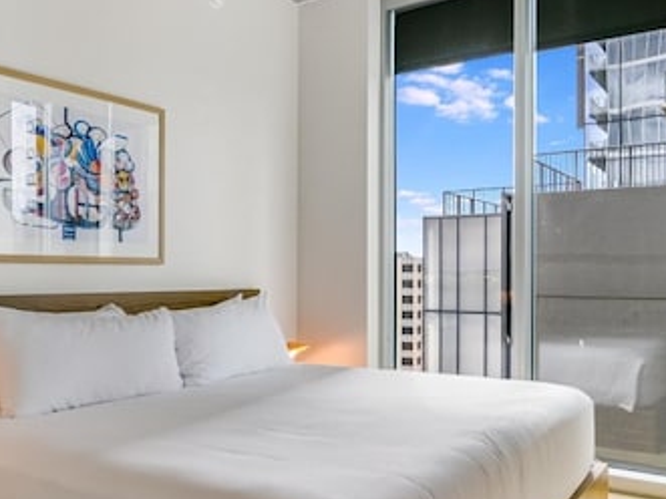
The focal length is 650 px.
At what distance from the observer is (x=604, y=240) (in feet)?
11.5

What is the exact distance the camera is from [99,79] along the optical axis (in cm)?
323

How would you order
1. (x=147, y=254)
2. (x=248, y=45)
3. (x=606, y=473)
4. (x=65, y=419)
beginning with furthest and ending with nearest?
(x=248, y=45) → (x=147, y=254) → (x=606, y=473) → (x=65, y=419)

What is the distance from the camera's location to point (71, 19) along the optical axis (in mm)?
3121

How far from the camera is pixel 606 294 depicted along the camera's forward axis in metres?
3.50

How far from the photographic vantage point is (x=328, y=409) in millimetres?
2350

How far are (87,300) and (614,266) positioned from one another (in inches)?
106

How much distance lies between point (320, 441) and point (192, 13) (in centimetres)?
271

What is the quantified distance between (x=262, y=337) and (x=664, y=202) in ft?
7.29

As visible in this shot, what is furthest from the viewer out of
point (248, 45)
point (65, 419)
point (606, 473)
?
point (248, 45)

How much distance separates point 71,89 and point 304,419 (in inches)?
75.3

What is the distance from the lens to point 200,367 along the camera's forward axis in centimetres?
304

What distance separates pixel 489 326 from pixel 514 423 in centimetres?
187

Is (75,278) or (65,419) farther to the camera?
(75,278)

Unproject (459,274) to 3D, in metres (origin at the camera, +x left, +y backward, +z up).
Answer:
(-0.81, -4.09, -0.16)

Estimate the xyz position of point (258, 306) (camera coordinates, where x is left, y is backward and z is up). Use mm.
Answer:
(399, -3577, -317)

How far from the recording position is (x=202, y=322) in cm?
319

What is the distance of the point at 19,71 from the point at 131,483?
2.05 metres

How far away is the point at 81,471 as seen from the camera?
1.72 meters

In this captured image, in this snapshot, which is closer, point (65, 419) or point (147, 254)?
point (65, 419)

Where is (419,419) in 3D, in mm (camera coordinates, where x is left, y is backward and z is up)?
(-295, -2170, -576)

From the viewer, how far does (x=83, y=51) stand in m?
3.17
